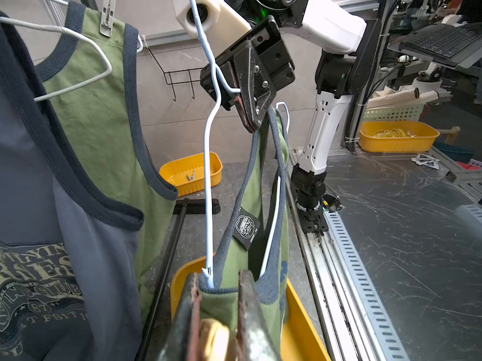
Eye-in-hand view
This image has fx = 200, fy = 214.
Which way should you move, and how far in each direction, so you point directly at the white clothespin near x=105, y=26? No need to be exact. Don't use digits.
Left by one hundred thirty-nine millimetres, then up by one hundred twenty-six millimetres

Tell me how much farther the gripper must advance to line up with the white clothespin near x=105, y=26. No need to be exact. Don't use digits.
Two hundred thirty-six millimetres

